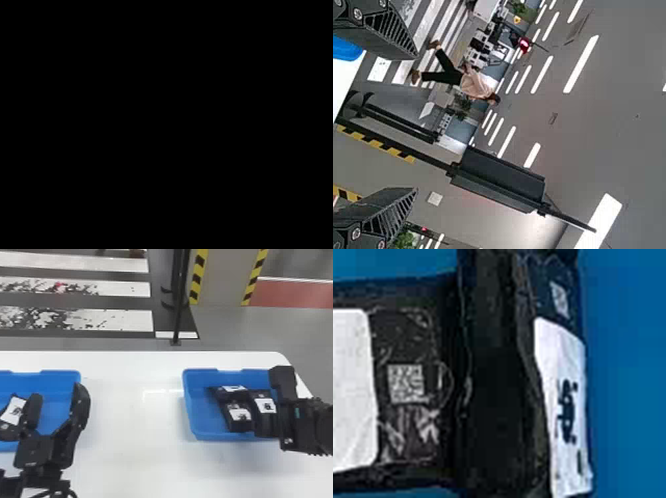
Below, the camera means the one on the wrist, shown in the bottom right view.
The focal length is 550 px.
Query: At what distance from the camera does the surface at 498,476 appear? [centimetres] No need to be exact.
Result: ~19 cm.
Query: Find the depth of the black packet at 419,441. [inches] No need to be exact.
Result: ~7 in.
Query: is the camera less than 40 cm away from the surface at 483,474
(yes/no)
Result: Yes.
